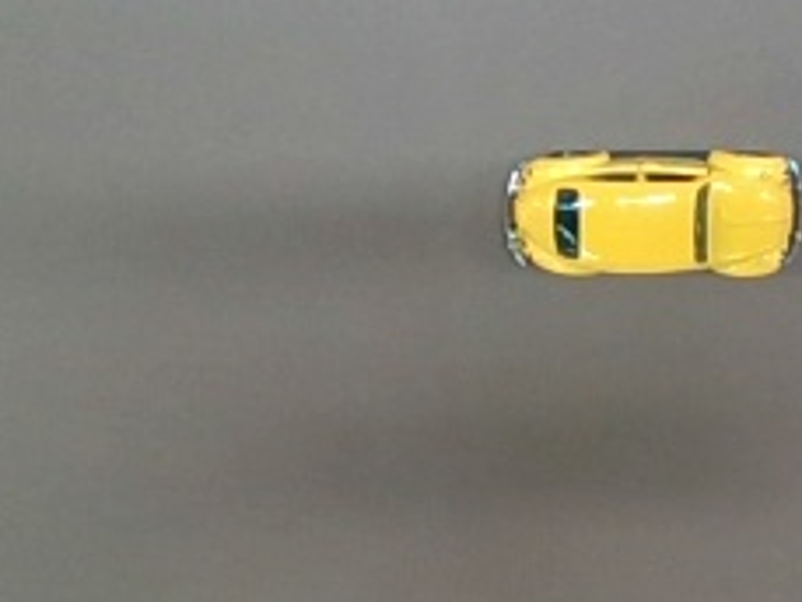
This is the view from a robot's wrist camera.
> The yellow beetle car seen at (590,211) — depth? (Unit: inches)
19.6 in
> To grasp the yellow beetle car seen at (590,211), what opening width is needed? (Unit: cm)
4.4 cm
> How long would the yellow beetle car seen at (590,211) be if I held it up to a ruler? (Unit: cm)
11.0 cm
